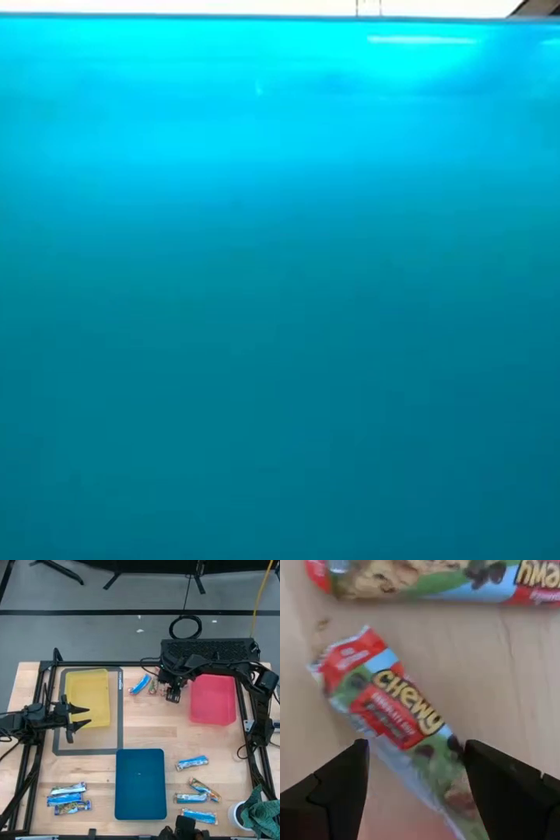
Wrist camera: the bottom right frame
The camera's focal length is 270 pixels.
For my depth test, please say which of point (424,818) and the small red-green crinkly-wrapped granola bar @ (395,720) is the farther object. Point (424,818).
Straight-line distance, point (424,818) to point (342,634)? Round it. 11cm.
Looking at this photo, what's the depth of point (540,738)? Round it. 15cm.
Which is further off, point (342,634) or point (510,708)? Point (510,708).
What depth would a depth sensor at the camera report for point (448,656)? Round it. 14cm.
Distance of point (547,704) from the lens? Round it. 15cm.
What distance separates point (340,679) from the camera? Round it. 11cm.
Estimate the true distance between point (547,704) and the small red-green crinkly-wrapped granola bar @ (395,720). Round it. 9cm.
